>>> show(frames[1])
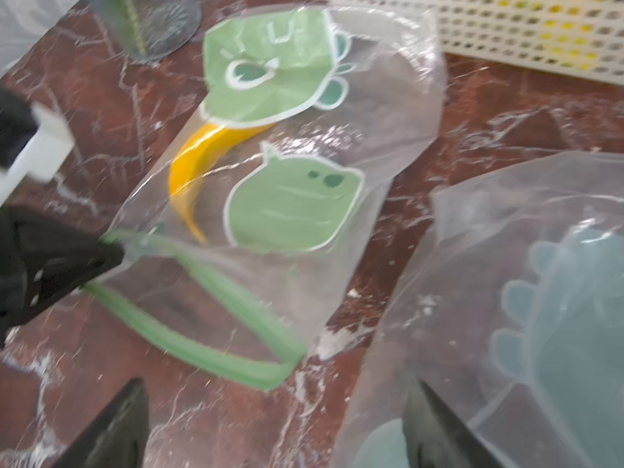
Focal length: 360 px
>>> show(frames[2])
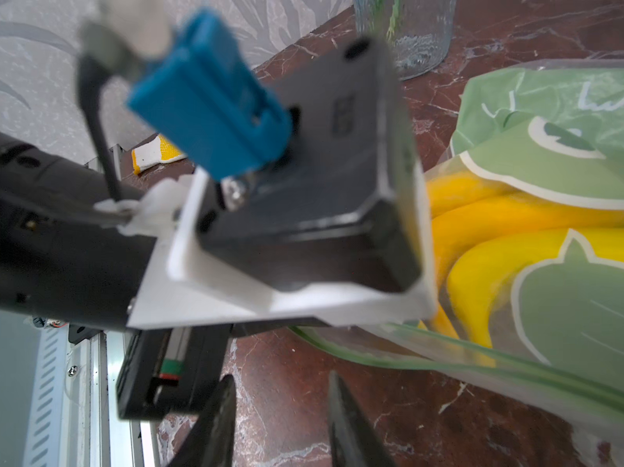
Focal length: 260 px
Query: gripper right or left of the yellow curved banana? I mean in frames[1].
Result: Right
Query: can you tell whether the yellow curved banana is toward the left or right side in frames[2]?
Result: Right
